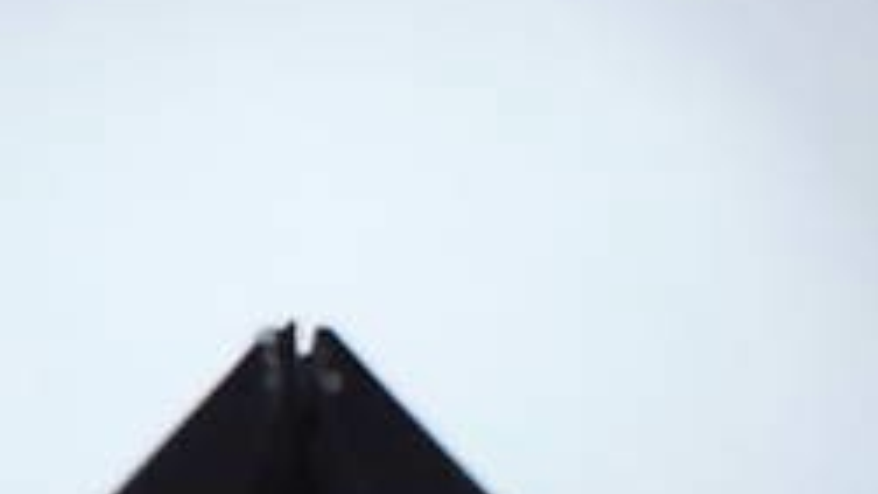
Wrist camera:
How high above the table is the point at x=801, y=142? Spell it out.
Zero centimetres.
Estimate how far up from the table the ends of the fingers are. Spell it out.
Eleven centimetres.
